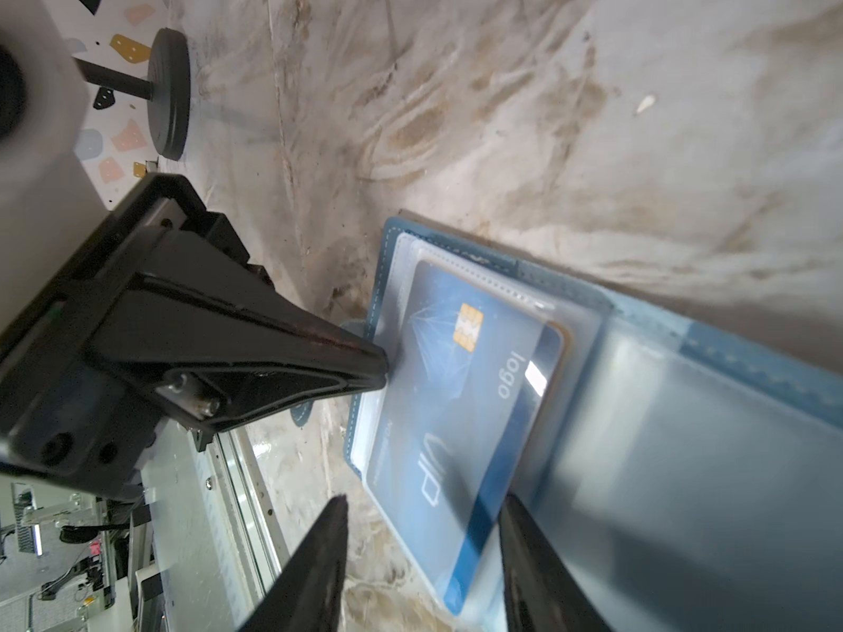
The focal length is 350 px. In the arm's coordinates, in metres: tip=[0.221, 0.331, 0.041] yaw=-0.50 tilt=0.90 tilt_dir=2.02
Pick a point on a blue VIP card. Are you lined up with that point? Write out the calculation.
Blue VIP card: pixel (478, 353)
Spot straight below the gripper: (459, 497)
Error right in the image ≈ 0.007 m
Error up in the image ≈ 0.040 m
Image right, in the arm's axes = (cos(yaw), sin(yaw)) = (cos(-0.50), sin(-0.50)) = (0.878, -0.479)
Image up, in the arm's axes = (-sin(yaw), cos(yaw)) = (0.479, 0.878)
Move = error right × image right + error up × image up = 0.007 × (0.878, -0.479) + 0.040 × (0.479, 0.878) = (0.025, 0.032) m
New position = tip + move = (0.221, 0.331) + (0.025, 0.032) = (0.246, 0.363) m
Distance to move = √(0.025² + 0.032²) = 0.041 m
Lined up (within 0.02 m)? 0.041 ≥ 0.02, so no
